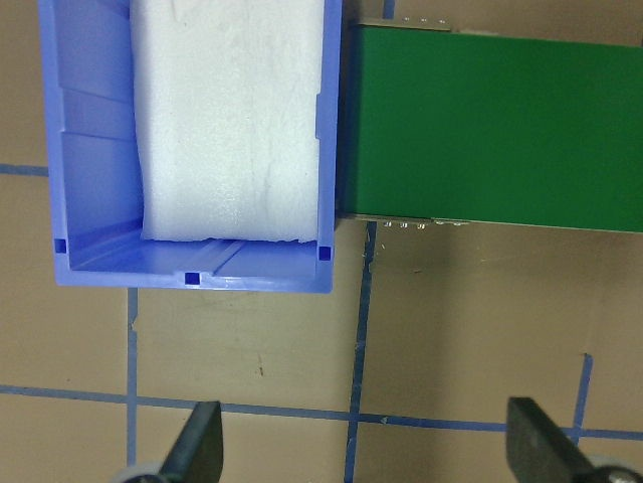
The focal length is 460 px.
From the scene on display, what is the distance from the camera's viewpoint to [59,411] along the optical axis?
0.500 metres

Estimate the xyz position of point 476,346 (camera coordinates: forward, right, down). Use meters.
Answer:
(0.480, 0.156, 0.109)

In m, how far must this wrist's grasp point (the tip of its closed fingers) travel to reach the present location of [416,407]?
0.362

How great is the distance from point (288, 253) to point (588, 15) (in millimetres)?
348

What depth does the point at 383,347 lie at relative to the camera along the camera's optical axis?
481 millimetres

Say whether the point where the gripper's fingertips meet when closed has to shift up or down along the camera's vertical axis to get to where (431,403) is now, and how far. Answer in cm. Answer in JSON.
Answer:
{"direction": "down", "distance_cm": 11.3}

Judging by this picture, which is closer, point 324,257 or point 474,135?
point 324,257

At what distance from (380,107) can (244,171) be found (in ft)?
0.427

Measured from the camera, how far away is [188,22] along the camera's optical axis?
0.395 metres

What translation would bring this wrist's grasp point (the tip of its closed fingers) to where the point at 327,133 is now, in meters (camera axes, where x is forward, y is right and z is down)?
(0.165, -0.011, -0.134)

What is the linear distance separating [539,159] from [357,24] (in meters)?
0.186

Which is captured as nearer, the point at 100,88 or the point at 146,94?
the point at 100,88

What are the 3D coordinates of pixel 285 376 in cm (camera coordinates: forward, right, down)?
(48.8, -4.2, 14.3)

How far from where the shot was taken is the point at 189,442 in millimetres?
120

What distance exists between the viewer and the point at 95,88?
0.359 meters

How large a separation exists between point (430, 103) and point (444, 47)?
0.147 feet

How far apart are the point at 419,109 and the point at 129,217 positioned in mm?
270

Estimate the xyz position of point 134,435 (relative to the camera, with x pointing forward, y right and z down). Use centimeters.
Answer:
(50.3, -20.8, 21.1)

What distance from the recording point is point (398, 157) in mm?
394

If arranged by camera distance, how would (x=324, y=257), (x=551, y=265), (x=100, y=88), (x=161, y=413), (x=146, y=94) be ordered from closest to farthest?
(x=324, y=257), (x=100, y=88), (x=146, y=94), (x=551, y=265), (x=161, y=413)

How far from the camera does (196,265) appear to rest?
1.151 feet

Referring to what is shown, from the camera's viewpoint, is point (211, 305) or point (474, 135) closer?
point (474, 135)

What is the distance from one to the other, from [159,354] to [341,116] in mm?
306

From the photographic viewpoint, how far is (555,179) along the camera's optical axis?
387mm

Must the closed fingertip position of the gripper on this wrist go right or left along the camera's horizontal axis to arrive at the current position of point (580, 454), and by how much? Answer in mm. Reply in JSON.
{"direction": "right", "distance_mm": 50}

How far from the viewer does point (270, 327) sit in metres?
0.479

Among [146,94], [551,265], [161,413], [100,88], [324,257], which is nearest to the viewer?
[324,257]
